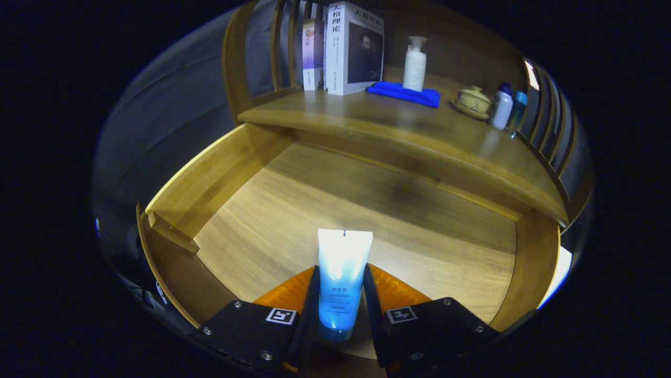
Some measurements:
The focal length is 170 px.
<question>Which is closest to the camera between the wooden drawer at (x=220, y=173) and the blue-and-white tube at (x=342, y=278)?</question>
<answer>The blue-and-white tube</answer>
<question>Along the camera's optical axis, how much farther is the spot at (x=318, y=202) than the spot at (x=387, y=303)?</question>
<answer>157 mm</answer>
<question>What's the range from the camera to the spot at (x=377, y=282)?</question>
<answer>104 mm</answer>
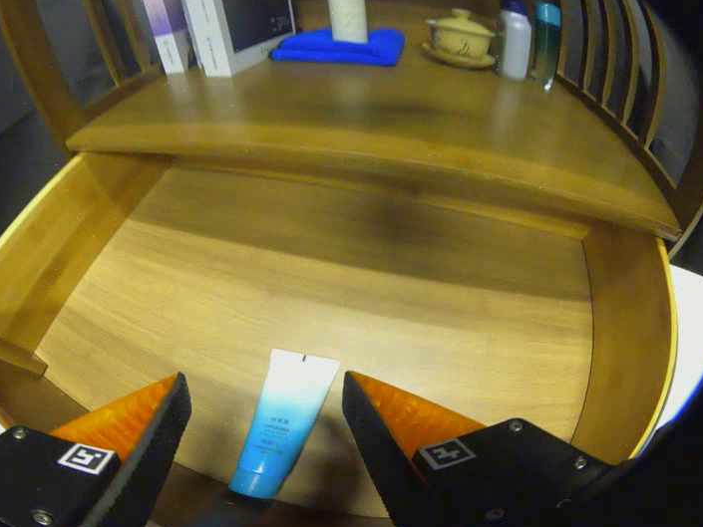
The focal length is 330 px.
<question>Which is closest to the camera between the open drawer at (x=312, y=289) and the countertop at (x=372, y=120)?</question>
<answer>The countertop</answer>
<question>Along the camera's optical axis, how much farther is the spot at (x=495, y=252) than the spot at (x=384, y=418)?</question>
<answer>167 mm</answer>
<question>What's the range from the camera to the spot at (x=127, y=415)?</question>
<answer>88 mm</answer>
